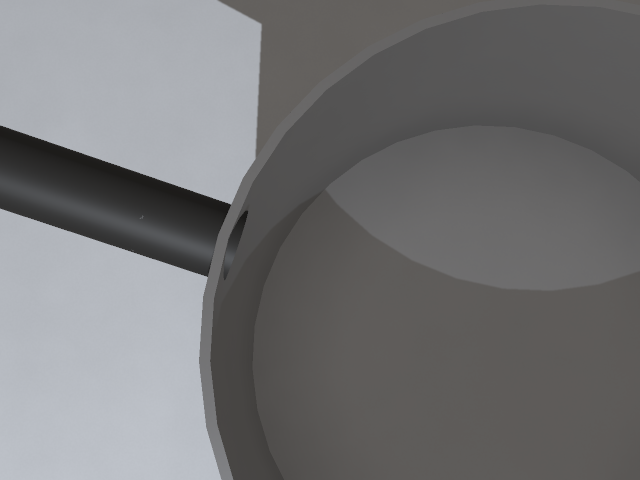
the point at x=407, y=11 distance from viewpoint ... 376 millimetres
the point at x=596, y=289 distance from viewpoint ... 353 millimetres
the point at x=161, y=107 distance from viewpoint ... 369 millimetres
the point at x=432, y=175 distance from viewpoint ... 361 millimetres
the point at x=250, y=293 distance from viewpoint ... 317 millimetres
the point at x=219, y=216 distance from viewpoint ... 247 millimetres
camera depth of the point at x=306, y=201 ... 347 millimetres
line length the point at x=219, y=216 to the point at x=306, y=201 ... 103 millimetres
